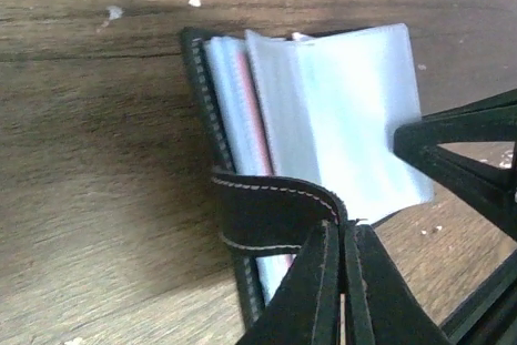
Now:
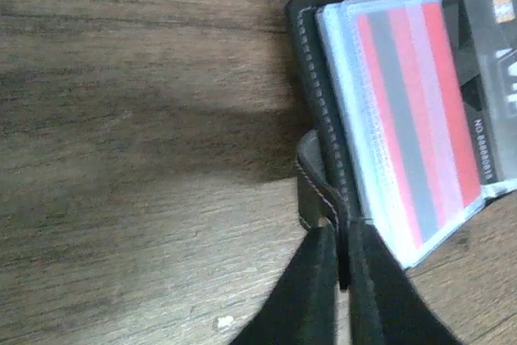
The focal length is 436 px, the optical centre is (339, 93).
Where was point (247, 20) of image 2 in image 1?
[71, 49]
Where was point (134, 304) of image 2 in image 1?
out of view
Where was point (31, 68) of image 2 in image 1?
out of view
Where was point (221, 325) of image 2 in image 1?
out of view
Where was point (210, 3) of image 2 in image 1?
[25, 37]
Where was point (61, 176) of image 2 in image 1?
out of view
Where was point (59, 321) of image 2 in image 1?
out of view
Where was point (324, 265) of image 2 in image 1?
on the gripper
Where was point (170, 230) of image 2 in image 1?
out of view
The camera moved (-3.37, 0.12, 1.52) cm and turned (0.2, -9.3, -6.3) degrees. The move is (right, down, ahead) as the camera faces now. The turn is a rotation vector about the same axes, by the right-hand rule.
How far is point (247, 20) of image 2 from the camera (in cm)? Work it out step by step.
Same point in image 1: (71, 49)
Lens distortion: small
With the camera's turn undone = (71, 49) rotated by (-0.2, 9.3, 6.3) degrees = (166, 31)
Disparity in x = 166 − 247 = -81 px
Pixels from centre = 166 − 339 = -173 px
Depth = (focal length × move right − pixels from centre × move ahead) / disparity = (436 × (-3.37) − (-173) × 1.52) / (-81) = (-1469.32 − (-262.96)) / (-81) = -1206.36 / (-81) = 14.9 cm
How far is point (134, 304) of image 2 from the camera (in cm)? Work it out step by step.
Same point in image 1: out of view, so can't triangulate
Estimated depth ≈ 11.7 cm
